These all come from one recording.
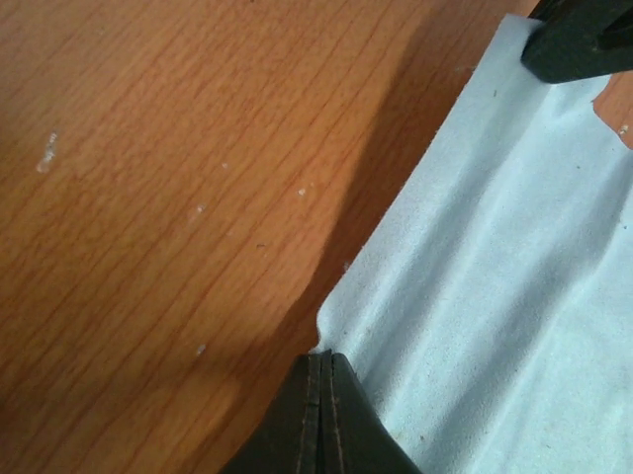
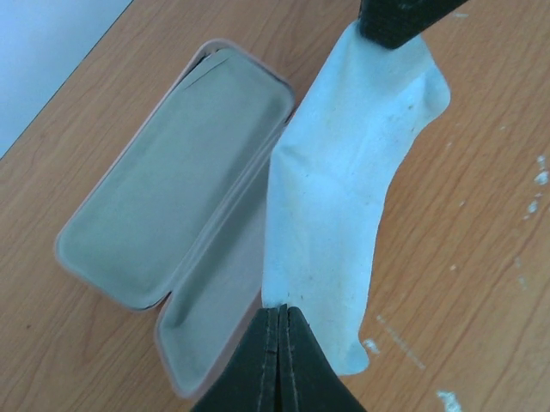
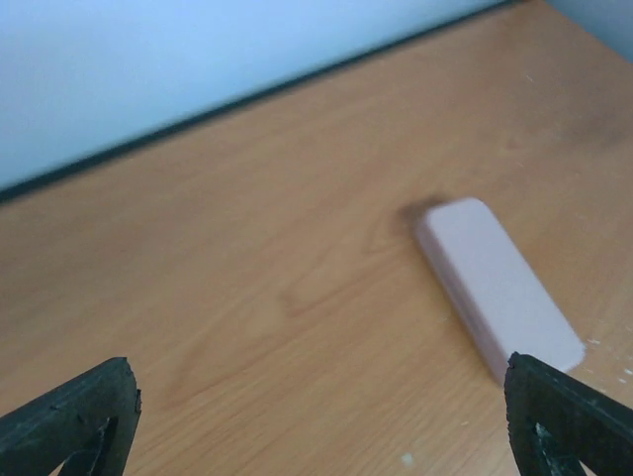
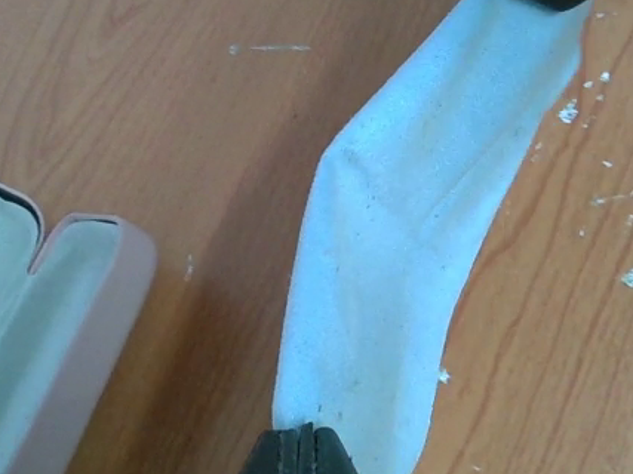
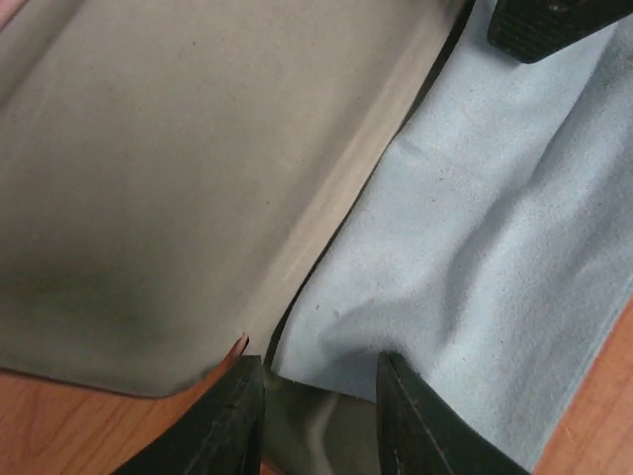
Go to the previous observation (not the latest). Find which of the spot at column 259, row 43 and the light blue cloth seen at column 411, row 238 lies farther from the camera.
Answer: the spot at column 259, row 43
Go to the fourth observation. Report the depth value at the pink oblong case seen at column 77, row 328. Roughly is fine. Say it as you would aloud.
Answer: six inches
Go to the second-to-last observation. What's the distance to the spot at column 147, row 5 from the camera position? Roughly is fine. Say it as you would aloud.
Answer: ten inches
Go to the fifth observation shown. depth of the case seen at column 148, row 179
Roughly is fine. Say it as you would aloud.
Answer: five inches
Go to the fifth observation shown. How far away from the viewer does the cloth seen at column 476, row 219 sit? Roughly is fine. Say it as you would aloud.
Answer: four inches
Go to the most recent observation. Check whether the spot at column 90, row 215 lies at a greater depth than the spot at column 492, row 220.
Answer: yes
